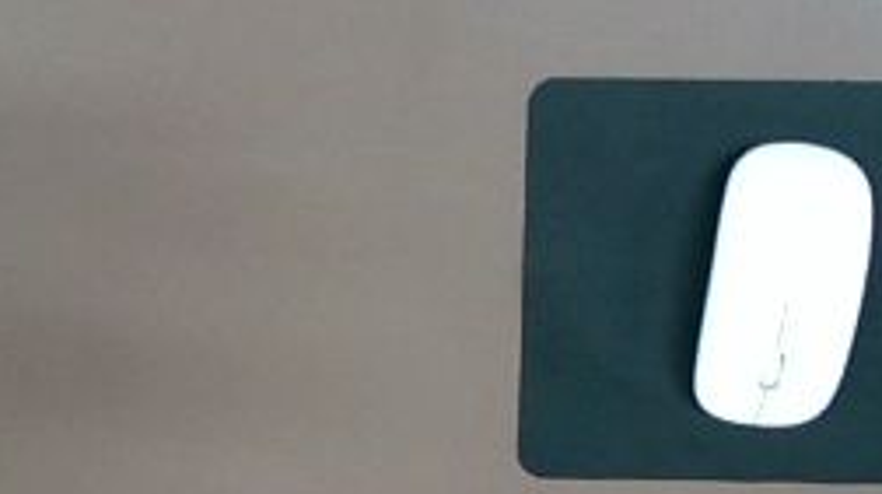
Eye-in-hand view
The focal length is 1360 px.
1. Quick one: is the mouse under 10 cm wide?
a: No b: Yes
b
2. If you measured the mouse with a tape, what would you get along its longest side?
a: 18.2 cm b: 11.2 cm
b
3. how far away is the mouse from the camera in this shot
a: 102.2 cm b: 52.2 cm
b
